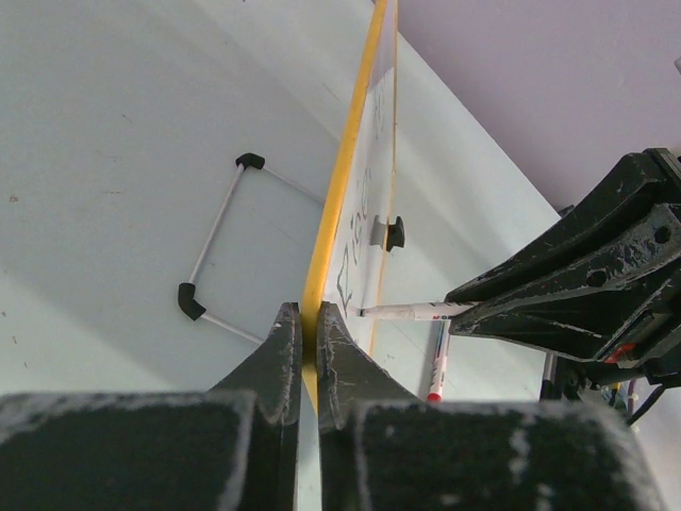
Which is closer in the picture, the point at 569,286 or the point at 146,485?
the point at 146,485

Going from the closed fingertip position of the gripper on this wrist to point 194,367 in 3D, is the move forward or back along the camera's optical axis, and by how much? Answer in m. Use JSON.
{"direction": "forward", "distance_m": 0.138}

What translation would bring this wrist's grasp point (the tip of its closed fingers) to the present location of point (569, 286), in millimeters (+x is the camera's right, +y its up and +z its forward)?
(119, 4, 75)

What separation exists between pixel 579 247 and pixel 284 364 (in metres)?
0.196

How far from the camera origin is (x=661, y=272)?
8.07 inches

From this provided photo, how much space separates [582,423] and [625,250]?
209 millimetres

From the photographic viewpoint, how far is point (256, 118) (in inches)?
16.47

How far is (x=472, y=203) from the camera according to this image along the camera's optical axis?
592mm

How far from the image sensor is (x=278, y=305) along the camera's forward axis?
1.137 ft

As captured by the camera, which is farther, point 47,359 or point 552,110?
point 552,110

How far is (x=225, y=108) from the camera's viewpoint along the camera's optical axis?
0.400m

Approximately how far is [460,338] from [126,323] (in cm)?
31.5

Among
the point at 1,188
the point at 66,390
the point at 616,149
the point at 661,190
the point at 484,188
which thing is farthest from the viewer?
the point at 616,149

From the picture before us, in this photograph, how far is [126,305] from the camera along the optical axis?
0.278 m

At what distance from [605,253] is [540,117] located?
1.847 ft

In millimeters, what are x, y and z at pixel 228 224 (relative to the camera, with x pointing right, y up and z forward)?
(-87, 24, 350)

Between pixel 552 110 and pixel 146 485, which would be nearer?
pixel 146 485

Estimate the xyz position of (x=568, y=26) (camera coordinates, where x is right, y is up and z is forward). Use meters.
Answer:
(0.306, 0.309, 0.627)

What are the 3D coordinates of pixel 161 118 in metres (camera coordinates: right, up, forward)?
(-0.142, 0.108, 0.353)

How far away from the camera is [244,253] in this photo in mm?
347

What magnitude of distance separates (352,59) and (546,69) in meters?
0.298

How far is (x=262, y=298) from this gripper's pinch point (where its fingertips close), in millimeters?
197

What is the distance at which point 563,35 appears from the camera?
63.5 centimetres

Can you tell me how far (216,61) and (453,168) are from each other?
328 millimetres

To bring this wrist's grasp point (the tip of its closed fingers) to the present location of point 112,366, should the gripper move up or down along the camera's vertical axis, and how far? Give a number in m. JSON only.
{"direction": "down", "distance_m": 0.045}

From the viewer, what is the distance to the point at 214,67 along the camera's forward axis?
1.359 feet

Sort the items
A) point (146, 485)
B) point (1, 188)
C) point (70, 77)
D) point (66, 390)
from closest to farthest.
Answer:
1. point (146, 485)
2. point (66, 390)
3. point (1, 188)
4. point (70, 77)
